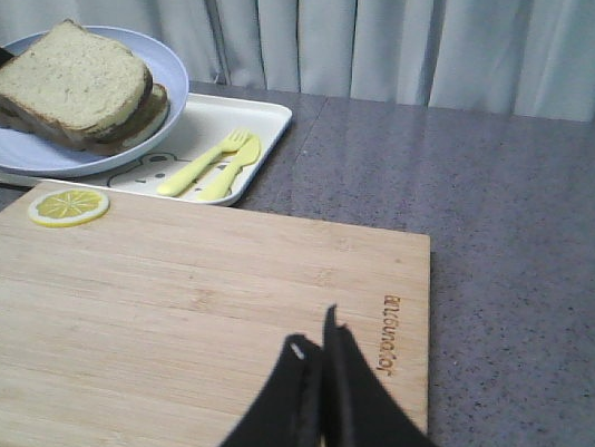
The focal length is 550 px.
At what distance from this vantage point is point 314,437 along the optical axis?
3.31 inches

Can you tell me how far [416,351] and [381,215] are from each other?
0.613 ft

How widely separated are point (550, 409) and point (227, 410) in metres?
0.179

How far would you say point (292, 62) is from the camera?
2.478 ft

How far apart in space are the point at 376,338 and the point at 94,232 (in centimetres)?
22.4

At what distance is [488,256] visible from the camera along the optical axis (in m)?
0.435

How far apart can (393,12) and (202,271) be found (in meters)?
0.476

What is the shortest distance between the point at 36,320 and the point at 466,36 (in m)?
0.589

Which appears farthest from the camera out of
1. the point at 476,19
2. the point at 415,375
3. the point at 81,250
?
the point at 476,19

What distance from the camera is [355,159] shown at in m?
0.584

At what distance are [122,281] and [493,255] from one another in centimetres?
28.1

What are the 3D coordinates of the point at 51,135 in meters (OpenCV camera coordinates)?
(-0.223, -0.080, 0.507)

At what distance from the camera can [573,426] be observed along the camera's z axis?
0.975 ft

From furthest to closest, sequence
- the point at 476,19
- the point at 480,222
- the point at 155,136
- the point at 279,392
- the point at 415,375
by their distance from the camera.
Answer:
1. the point at 476,19
2. the point at 155,136
3. the point at 480,222
4. the point at 415,375
5. the point at 279,392

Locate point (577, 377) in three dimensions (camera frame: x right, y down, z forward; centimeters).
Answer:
(16.8, 9.2, 32.8)

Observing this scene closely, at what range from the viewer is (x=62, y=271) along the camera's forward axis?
14.63 inches

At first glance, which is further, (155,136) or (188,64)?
(188,64)

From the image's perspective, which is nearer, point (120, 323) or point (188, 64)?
point (120, 323)

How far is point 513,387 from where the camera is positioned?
31.9 cm

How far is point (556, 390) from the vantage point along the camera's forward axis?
0.318 m

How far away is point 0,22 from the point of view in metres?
0.817

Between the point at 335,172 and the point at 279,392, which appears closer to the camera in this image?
the point at 279,392

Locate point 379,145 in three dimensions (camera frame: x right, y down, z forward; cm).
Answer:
(9.3, -8.9, 62.4)
